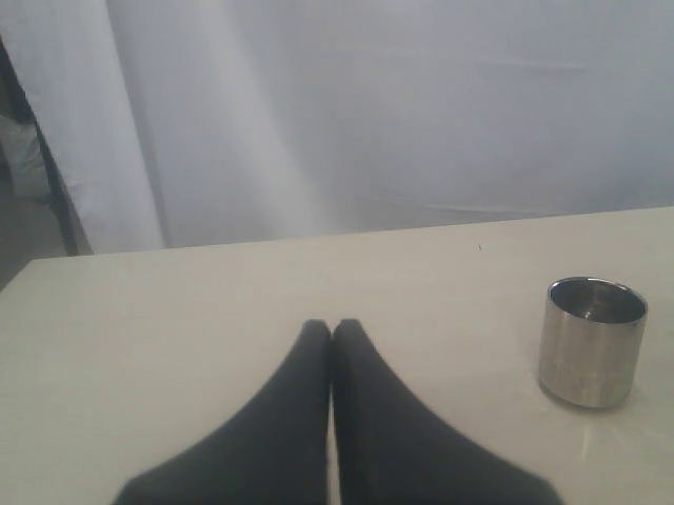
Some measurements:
Query: The white curtain at (368,104) is how far from the camera? Answer in a sentence. If something is missing from the image, reply 'null'.
Result: The camera sees the white curtain at (368,104) at a depth of 828mm.
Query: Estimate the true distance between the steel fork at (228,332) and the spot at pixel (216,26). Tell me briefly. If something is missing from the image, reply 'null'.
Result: null
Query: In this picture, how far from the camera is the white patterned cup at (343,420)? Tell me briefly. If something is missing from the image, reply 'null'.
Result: null
